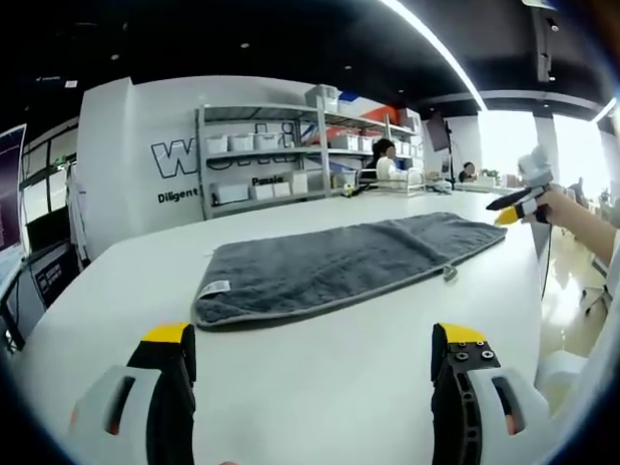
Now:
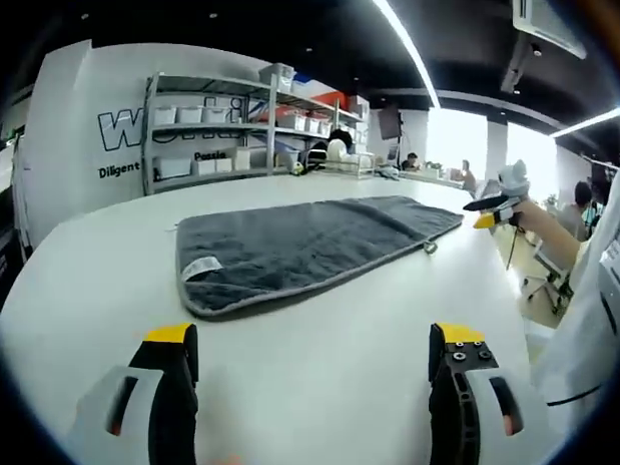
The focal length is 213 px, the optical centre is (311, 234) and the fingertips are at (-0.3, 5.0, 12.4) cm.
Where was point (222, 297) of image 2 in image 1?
[216, 314]
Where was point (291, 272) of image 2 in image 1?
[284, 298]
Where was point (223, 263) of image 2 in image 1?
[235, 286]
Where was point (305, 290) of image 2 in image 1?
[290, 315]
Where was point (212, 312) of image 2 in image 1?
[208, 324]
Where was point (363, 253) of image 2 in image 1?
[367, 281]
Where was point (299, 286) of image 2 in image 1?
[285, 311]
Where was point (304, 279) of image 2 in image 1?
[293, 305]
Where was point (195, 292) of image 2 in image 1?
[200, 307]
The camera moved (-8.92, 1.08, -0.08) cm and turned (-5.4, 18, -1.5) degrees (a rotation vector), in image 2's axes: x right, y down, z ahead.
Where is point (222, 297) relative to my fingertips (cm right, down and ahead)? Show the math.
Same point in image 1: (216, 314)
Lens distortion: too large to triangulate
Estimated depth ≈ 17.9 cm
Right of the camera ≈ -8.2 cm
Down from the camera ≈ 5.9 cm
Offset = (right, down, depth) - fingertips = (-8.2, 5.9, 17.9) - (-0.3, 5.0, 12.4) = (-7.9, 0.9, 5.5) cm
Between the fingers? no
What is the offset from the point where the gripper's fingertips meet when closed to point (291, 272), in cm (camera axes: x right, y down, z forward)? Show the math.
Same point in image 1: (284, 298)
Lens distortion: small
With the camera's turn undone = (284, 298) rotated by (5.4, -18, 1.5) degrees = (211, 280)
Shift in x = 211 - 291 = -80 px
Pixels from centre = 211 - 311 = -100 px
Depth = (focal length * move right - pixels from centre * move ahead) / shift = (213 * (-8.92) - (-100) * (-0.08)) / (-80) = (-1899.96 - 8) / (-80) = -1907.96 / (-80) = 23.8 cm
Right of the camera = (x - centre x) * depth / focal length = (291 - 311) * 23.8 / 213 = -2.2 cm
Down from the camera = (y - centre y) * depth / focal length = (272 - 234) * 23.8 / 213 = 4.2 cm
Offset = (right, down, depth) - fingertips = (-2.2, 4.2, 23.8) - (-0.3, 5.0, 12.4) = (-1.9, -0.8, 11.4) cm
Between the fingers? no
